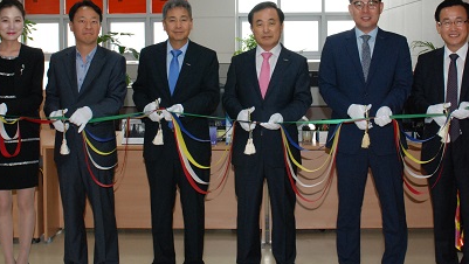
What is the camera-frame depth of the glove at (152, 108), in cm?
388.0
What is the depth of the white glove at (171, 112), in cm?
400.9
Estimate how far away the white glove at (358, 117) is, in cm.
381.0
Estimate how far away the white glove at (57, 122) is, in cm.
388.0
